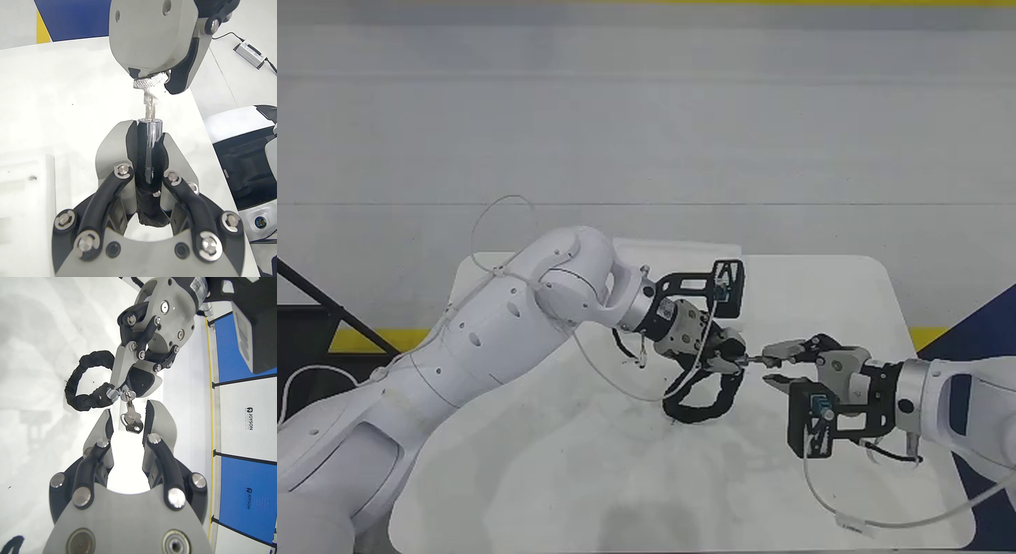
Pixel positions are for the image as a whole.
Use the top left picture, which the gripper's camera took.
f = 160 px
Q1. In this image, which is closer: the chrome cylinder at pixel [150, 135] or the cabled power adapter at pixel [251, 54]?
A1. That would be the chrome cylinder.

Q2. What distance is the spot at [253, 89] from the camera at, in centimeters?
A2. I'd estimate 127.4 cm.

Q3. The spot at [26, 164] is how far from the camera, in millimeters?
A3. The camera is 348 mm from the spot at [26, 164].

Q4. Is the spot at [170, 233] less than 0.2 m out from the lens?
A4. no

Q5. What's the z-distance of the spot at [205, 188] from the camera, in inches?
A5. Maybe 15.3 in.

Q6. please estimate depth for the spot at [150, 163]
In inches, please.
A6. That's 4.3 in.

